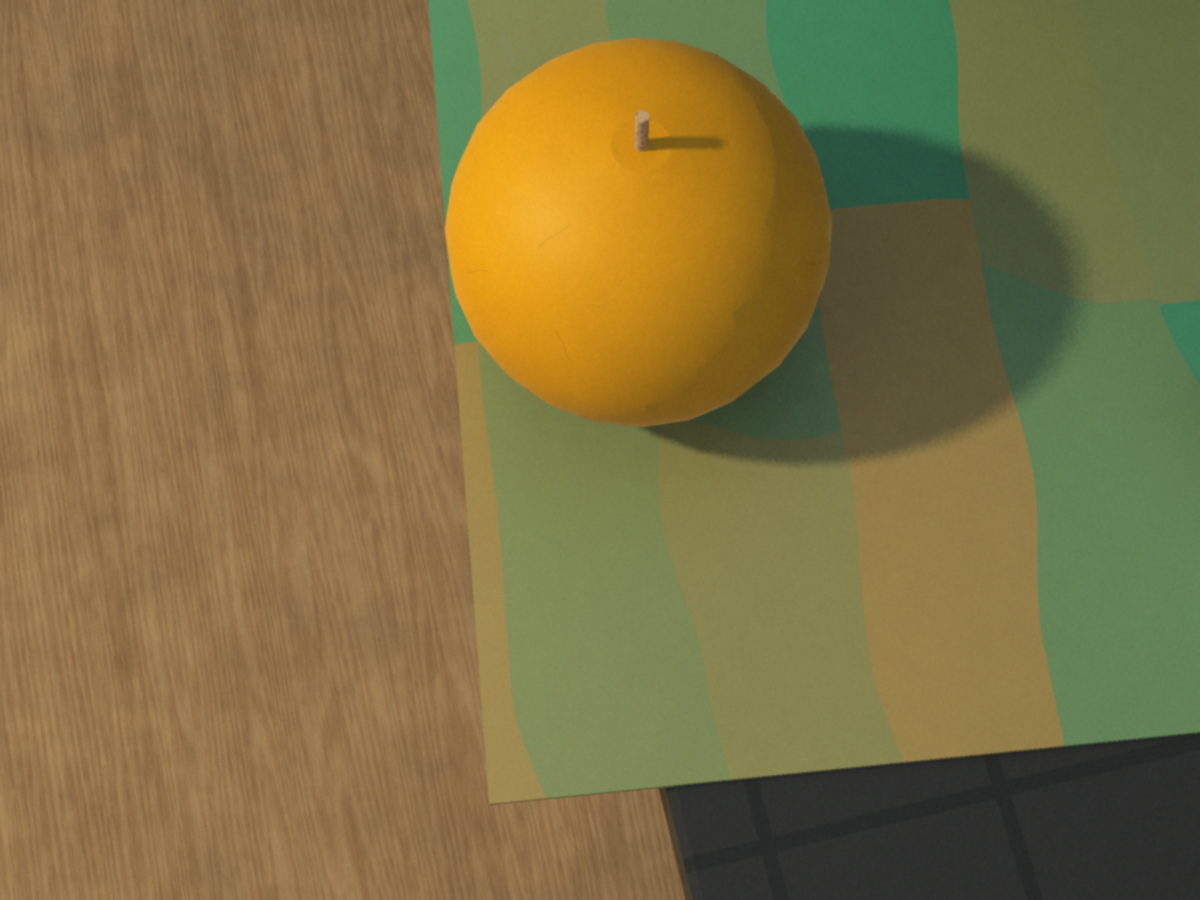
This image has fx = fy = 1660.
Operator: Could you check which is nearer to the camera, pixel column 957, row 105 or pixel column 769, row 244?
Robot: pixel column 769, row 244
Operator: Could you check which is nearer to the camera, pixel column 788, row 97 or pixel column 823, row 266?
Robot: pixel column 823, row 266
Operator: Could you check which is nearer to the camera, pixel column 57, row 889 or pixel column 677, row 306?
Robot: pixel column 677, row 306
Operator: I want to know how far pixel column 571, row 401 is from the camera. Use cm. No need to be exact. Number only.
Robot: 32
